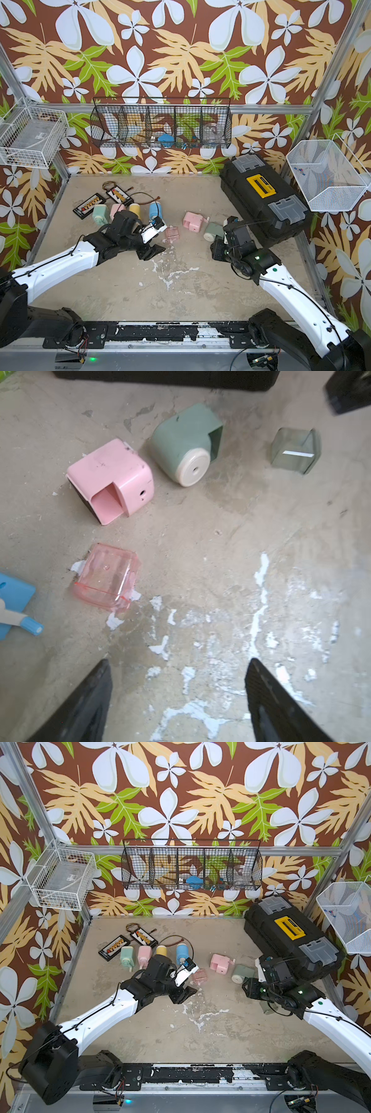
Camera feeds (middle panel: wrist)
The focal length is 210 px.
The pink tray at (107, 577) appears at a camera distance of 24 cm.
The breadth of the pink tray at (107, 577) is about 6 cm.
